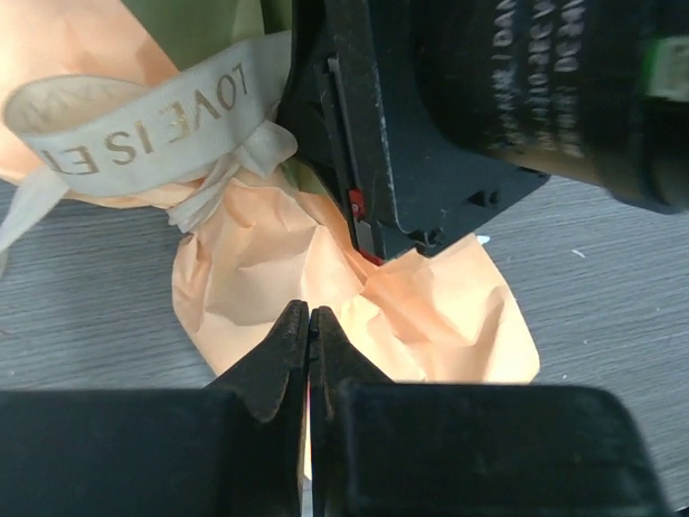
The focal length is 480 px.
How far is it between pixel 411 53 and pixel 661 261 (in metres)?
0.284

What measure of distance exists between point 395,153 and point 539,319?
21.3 centimetres

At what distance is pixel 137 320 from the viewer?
0.661 ft

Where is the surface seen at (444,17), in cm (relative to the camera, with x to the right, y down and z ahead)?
(1.6, -3.8, 7.7)

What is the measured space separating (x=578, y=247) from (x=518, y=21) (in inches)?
9.35

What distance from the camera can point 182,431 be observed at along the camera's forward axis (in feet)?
0.104

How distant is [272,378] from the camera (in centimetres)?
8.7

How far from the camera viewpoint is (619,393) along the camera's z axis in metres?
0.296

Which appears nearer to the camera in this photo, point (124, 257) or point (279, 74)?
point (279, 74)

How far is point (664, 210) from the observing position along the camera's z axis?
7.5cm

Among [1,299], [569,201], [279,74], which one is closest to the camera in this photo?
[279,74]

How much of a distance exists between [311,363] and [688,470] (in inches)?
13.20

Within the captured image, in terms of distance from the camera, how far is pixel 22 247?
185 millimetres

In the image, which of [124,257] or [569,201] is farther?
[569,201]

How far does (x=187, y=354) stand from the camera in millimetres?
209

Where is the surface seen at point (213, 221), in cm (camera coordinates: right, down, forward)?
(-4.7, -1.3, 17.0)

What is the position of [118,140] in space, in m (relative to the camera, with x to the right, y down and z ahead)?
(-0.061, -0.032, 0.126)

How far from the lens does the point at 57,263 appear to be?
189mm

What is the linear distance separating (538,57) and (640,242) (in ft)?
0.886

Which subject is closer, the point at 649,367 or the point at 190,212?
the point at 190,212

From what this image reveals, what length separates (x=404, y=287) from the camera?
7.54 inches

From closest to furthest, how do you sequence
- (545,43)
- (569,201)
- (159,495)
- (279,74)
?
1. (159,495)
2. (545,43)
3. (279,74)
4. (569,201)

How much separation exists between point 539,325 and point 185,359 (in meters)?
0.189
